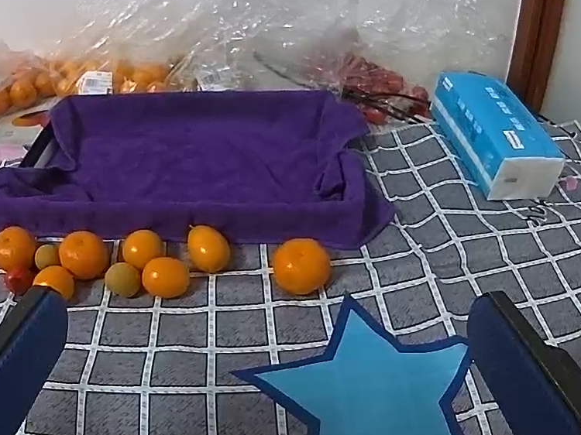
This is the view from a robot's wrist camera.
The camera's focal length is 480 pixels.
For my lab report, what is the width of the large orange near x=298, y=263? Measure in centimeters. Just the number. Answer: 4.2
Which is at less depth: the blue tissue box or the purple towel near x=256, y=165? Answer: blue tissue box
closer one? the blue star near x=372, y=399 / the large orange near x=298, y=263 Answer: blue star
